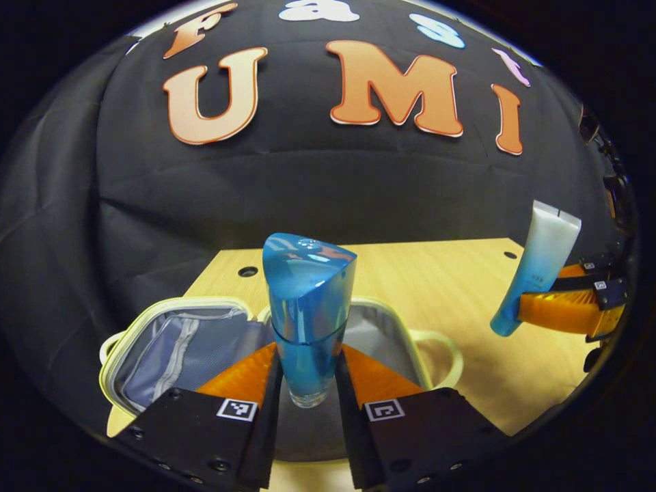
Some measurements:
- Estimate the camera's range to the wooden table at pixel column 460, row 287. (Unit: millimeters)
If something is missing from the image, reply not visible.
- Maybe 460 mm.
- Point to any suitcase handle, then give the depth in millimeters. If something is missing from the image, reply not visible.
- column 457, row 366, 253 mm
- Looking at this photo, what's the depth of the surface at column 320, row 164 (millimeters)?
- The surface at column 320, row 164 sits about 527 mm away.
